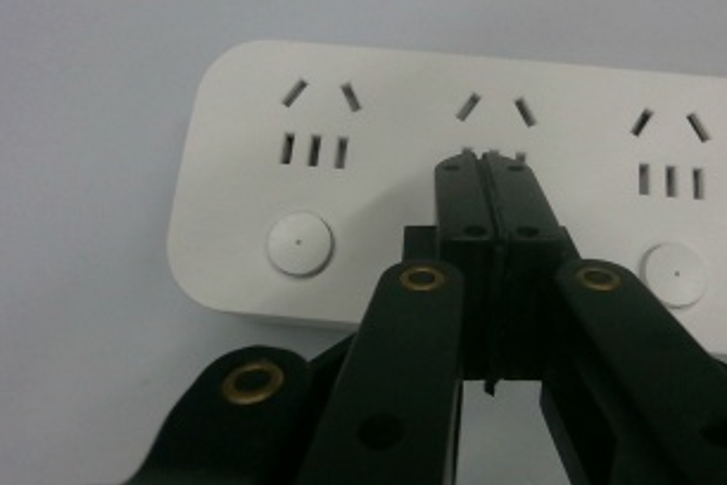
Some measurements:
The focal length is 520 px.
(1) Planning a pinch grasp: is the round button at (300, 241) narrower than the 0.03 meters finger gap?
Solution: Yes
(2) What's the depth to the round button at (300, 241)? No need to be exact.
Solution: Approximately 12 centimeters
